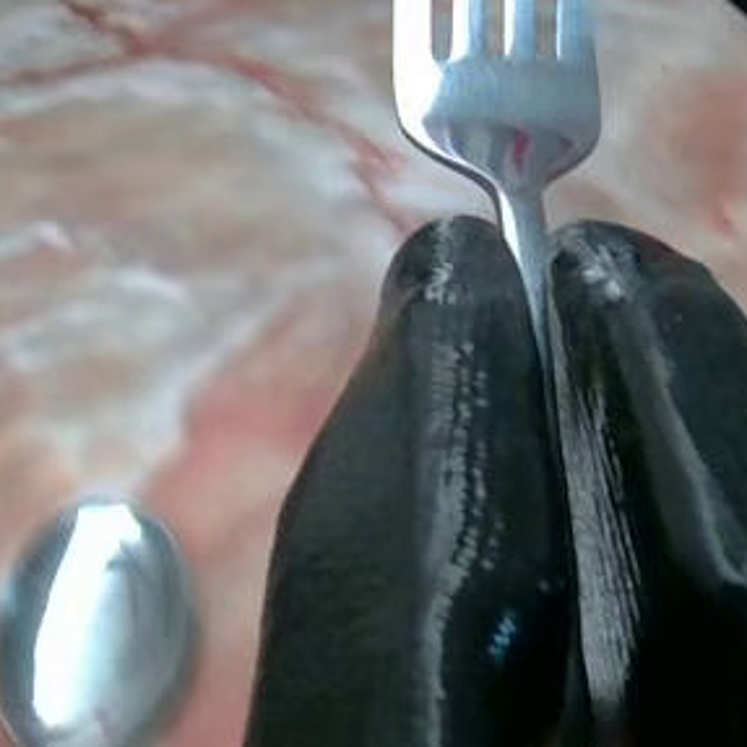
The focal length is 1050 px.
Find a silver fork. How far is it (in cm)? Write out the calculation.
Position in the image: (508, 118)
Opposite edges: (394, 78), (594, 67)
Size in pixels = sqrt((594 - 394)^2 + (78 - 67)^2) = 200 px
Actual size ≈ 2.4 cm
Depth = focal length * actual size / size in pixels = 1050 * 2.4 / 200 = 12.6 cm
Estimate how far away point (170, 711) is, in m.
0.191
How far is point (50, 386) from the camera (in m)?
0.296
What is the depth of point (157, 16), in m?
0.594
